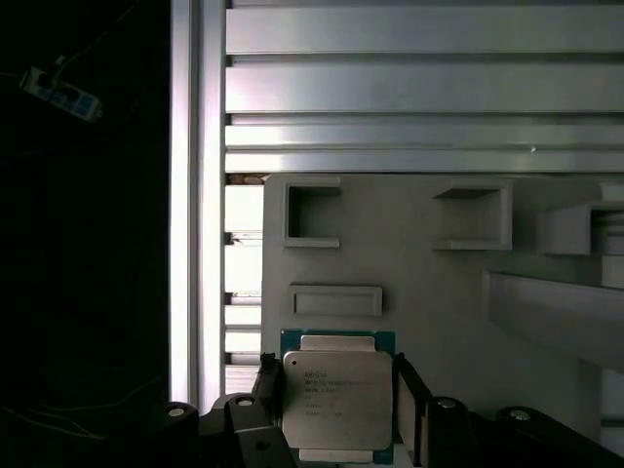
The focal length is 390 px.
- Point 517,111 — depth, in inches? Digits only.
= 10
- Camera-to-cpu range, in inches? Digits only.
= 6
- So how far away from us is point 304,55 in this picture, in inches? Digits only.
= 10
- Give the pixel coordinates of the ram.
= Not in view
